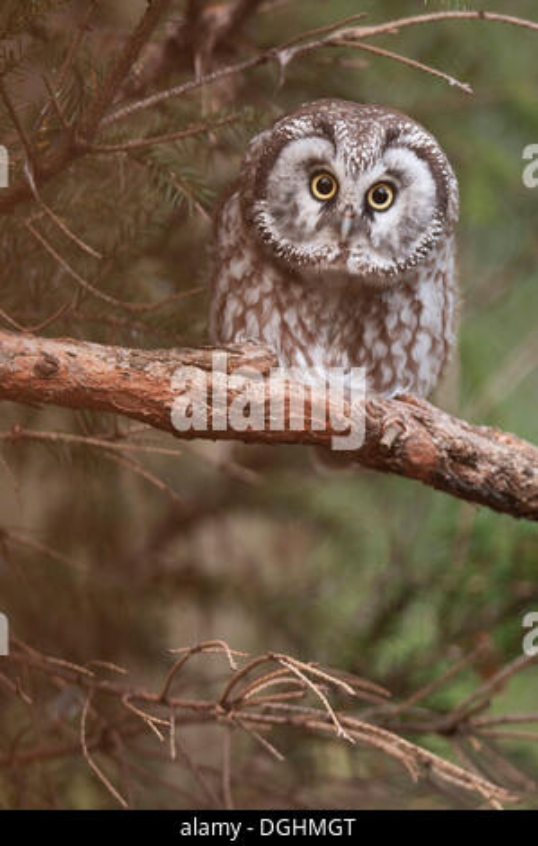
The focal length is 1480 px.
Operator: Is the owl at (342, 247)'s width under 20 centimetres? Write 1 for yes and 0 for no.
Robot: 1
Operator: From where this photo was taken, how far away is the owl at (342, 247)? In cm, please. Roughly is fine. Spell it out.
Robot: Sixty-six centimetres
